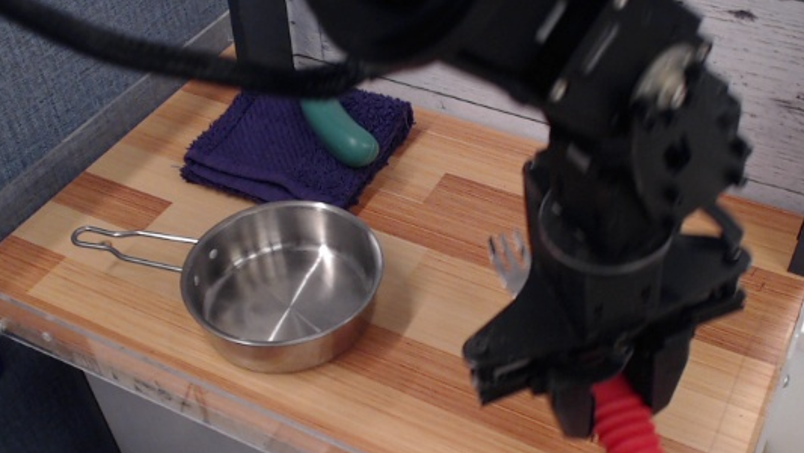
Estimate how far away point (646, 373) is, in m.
0.34
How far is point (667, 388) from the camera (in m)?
0.34
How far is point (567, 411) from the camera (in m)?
0.33
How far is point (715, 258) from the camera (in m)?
0.31
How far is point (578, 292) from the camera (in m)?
0.28
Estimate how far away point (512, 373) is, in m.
0.32
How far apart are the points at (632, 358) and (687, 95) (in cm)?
16.6
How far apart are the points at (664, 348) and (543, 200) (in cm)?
7.3
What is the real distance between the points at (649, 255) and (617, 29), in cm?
8.9
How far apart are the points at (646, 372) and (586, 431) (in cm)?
3.2
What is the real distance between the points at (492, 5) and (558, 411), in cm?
20.0
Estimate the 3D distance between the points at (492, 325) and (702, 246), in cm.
7.8
